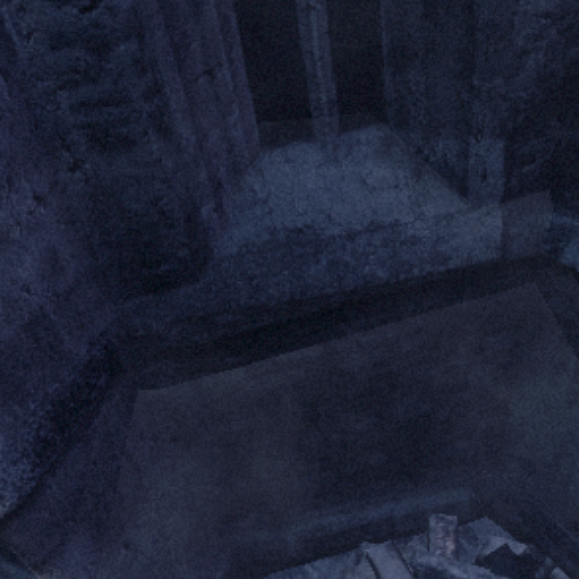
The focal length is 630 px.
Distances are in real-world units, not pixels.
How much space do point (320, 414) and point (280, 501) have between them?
2.84ft

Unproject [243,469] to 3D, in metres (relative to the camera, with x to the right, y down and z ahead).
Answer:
(-0.29, 1.15, 3.81)

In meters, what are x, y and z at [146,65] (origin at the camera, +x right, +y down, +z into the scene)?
(-0.56, -0.82, 2.63)

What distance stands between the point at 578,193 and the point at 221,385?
1.95 metres

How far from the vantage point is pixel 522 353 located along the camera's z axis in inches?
147

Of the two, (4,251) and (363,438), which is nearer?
(4,251)

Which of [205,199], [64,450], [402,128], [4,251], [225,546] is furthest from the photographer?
[225,546]

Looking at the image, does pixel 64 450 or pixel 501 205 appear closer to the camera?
pixel 64 450

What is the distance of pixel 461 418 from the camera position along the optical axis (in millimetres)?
4019

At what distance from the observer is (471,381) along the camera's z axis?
3813mm

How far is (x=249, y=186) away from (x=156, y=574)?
231 cm

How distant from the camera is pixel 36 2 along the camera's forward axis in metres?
2.40

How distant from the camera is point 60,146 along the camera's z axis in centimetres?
265

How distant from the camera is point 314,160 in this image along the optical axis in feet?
11.0

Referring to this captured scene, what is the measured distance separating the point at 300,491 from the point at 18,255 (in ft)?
7.99

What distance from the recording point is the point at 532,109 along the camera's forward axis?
3.03 meters

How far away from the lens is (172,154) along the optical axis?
283 centimetres

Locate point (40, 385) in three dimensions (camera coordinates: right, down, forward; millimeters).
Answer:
(-1100, 431, 2700)

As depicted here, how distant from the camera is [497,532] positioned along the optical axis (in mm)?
4384

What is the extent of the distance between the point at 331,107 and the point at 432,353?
139 centimetres

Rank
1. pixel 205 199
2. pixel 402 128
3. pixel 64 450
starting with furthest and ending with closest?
pixel 402 128, pixel 205 199, pixel 64 450

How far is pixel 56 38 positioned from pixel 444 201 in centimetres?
185

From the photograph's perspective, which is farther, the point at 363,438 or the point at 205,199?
the point at 363,438
